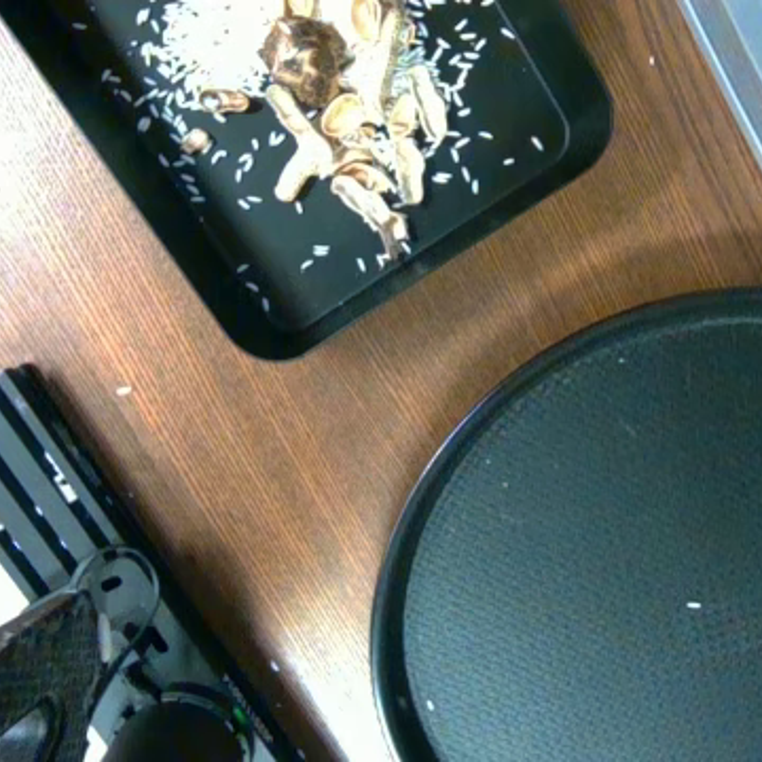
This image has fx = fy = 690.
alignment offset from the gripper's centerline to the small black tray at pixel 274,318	3.2 inches to the left, then 1.8 inches down
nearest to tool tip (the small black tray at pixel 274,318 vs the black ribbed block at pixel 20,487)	the small black tray
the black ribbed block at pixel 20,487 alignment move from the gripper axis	8.1 inches to the left, then 4.8 inches down
